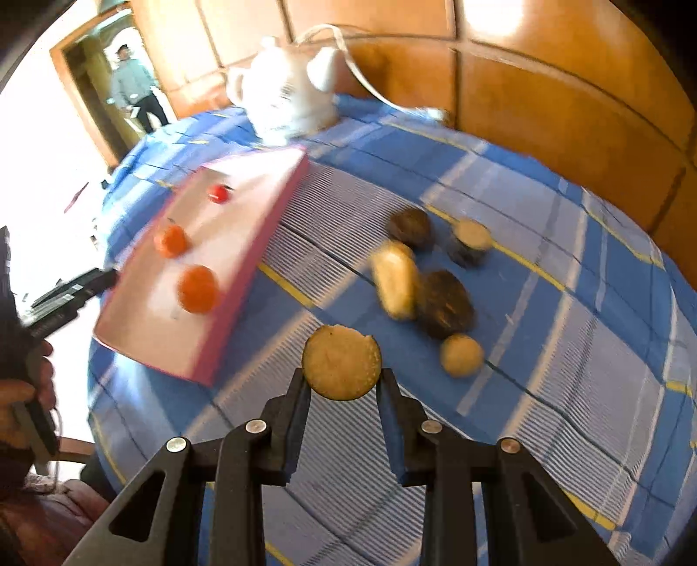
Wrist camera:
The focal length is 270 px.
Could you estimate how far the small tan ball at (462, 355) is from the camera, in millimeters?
154 millimeters.
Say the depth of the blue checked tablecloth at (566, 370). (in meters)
0.148 meters.
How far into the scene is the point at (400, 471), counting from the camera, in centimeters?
6.7 centimeters.
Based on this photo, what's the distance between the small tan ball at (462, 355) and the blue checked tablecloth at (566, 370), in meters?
0.100 meters.
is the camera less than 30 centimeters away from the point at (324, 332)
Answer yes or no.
Yes.
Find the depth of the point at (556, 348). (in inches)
6.3 inches.
